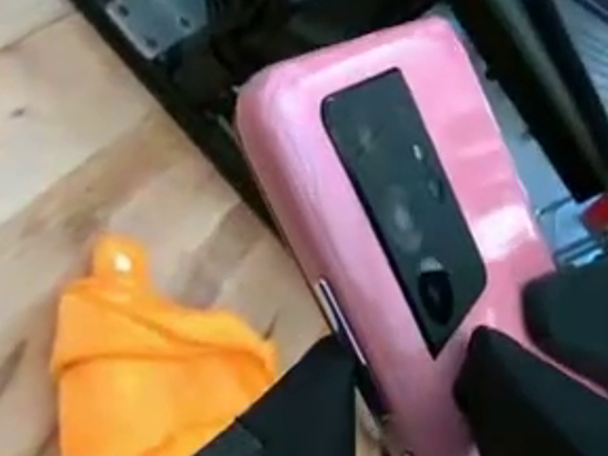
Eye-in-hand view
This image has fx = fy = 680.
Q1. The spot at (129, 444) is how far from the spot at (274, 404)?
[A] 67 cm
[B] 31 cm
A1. [B] 31 cm

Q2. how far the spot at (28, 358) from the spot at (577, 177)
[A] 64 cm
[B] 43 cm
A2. [A] 64 cm

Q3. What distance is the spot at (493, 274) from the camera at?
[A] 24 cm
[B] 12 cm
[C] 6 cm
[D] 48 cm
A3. [B] 12 cm

